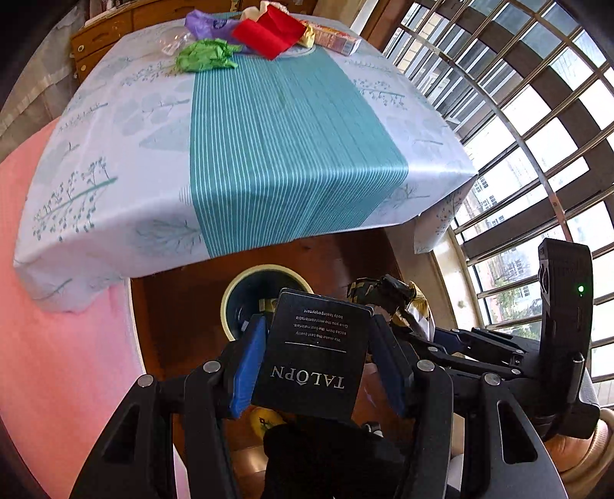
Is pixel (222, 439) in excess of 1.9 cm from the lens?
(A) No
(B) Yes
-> (B)
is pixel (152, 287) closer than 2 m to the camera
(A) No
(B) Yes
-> (B)
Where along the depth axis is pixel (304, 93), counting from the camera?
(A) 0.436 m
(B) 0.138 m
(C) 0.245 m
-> (C)
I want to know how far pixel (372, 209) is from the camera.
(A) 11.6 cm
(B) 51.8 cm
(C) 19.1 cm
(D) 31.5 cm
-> (D)
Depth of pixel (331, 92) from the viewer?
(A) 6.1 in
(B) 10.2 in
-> (B)
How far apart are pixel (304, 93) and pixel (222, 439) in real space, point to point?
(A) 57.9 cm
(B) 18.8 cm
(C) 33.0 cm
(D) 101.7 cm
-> (C)
